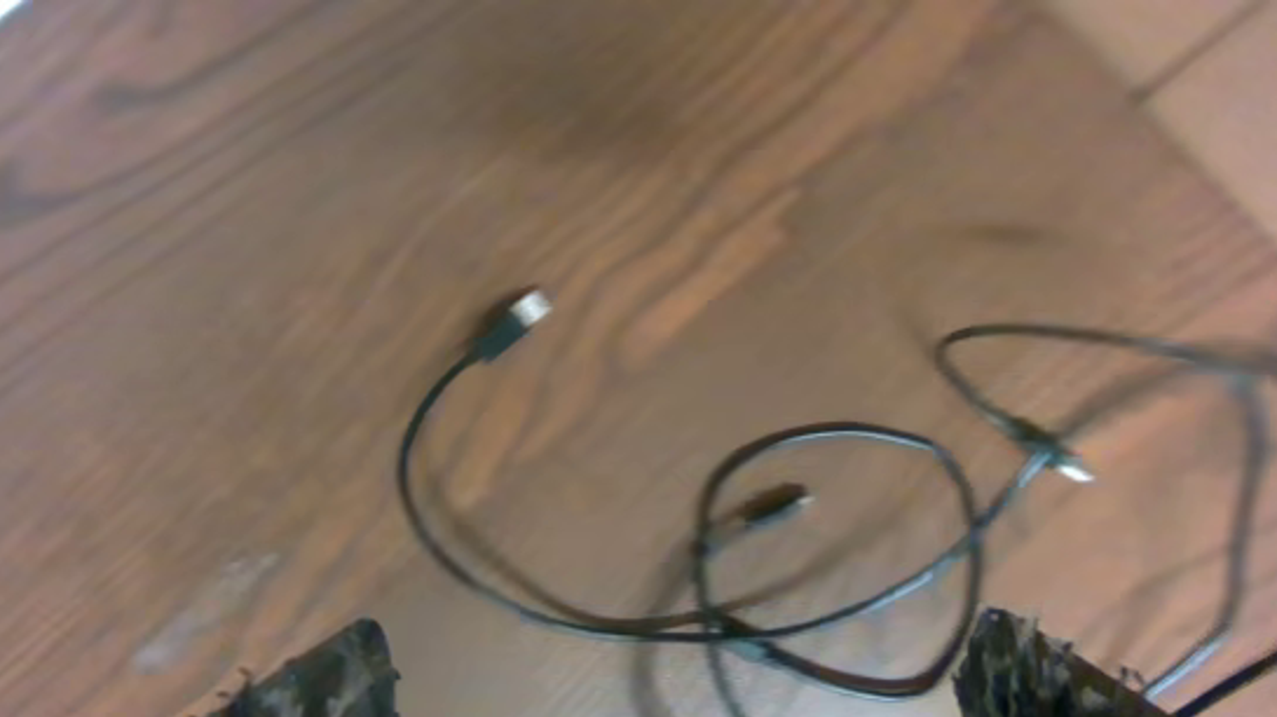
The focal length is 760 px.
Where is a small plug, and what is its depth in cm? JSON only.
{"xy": [521, 312], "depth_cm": 36.6}
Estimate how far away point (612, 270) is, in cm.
36.9
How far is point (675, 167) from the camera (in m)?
0.373
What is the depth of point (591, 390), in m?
0.364
